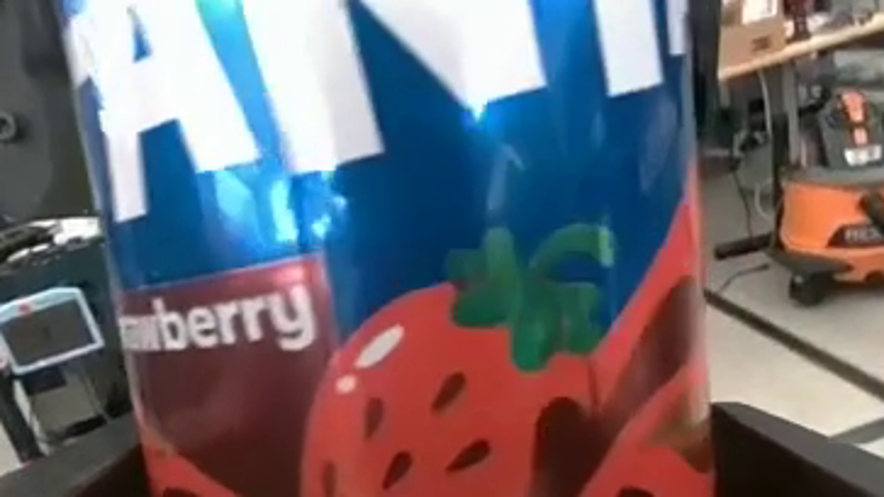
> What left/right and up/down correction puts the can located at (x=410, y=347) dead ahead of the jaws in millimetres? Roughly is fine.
left 6 mm / up 27 mm
